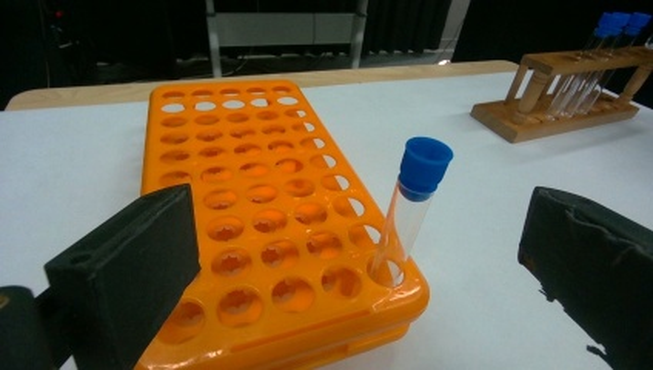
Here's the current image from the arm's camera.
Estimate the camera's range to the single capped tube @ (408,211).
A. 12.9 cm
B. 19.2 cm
A.
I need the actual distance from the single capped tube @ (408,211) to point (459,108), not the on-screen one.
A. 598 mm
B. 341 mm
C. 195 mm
B.
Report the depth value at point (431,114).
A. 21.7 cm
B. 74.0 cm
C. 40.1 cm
C.
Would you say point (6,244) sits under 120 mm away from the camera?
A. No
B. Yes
A.
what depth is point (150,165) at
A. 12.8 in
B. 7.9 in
B.
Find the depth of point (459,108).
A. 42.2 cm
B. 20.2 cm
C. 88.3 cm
A.
